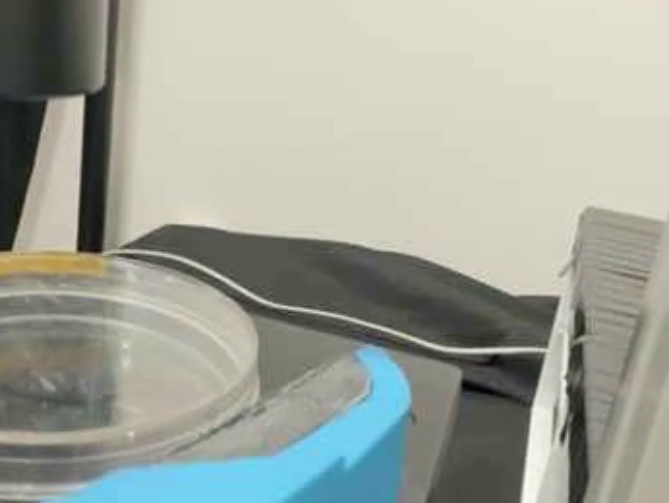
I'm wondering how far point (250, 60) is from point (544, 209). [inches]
10.9 in.
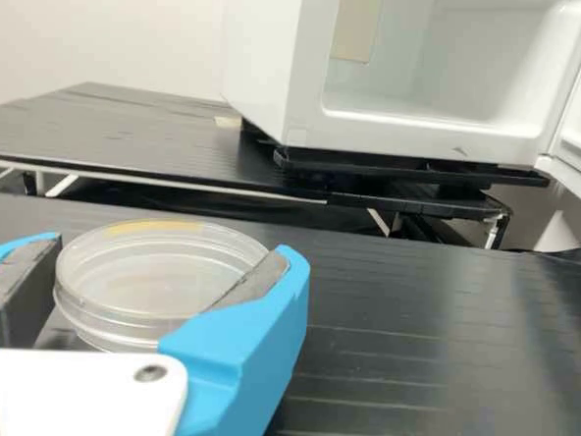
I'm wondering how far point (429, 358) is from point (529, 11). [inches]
16.6 in.
